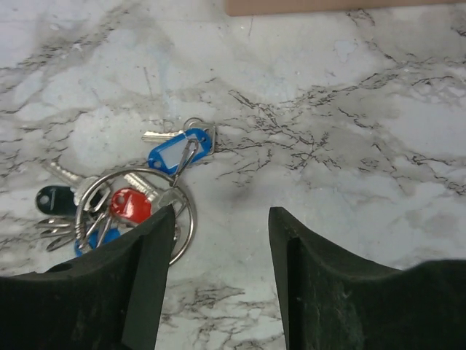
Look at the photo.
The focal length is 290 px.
Question: With x counting up from the image's left edge, would assigning the blue-tagged key at [165, 157]'s x to the silver key at [80, 182] by mistake give an x that is too large or too small?
Answer: Too large

Question: Working right-to-left across the frame, which of the blue-tagged key at [165, 157] and the silver key at [80, 182] gets handled last, the blue-tagged key at [165, 157] or the silver key at [80, 182]?
Answer: The silver key

Question: If you were aiming the camera, would you swing it left or right to put the red tag at [129, 204] dead centre?
Answer: Left

